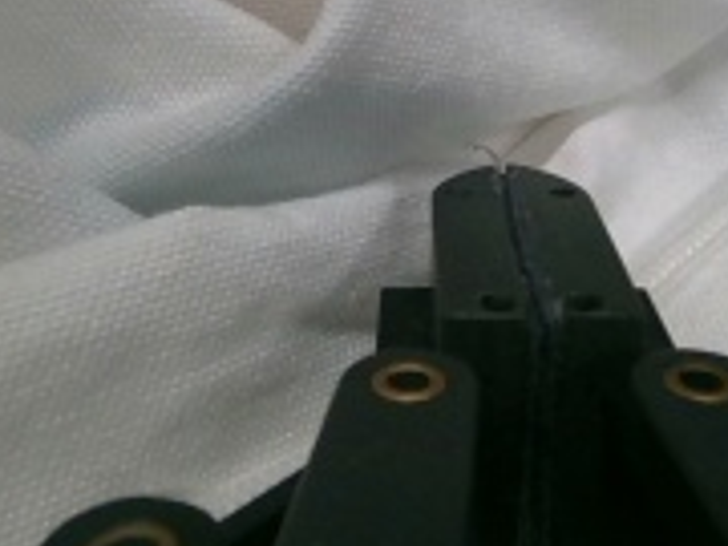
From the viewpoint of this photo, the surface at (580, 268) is 0.087 m away.
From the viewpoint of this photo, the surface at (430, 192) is 0.108 m away.
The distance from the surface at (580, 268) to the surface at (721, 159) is 0.063 m.
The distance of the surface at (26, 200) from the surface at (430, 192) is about 0.047 m.
